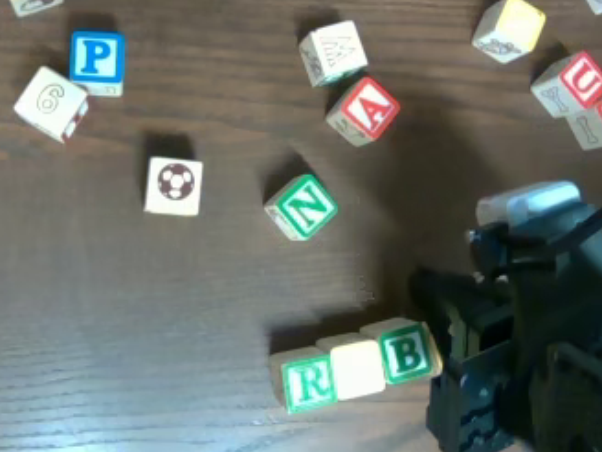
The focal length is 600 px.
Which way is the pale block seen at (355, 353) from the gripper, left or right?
right
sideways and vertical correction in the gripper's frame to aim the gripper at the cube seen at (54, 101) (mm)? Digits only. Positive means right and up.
(-103, -41)
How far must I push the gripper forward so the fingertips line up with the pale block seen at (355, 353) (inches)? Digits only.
7.6
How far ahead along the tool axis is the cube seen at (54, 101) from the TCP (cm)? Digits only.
24.4
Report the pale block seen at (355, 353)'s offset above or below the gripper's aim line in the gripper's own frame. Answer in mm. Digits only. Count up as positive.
-176
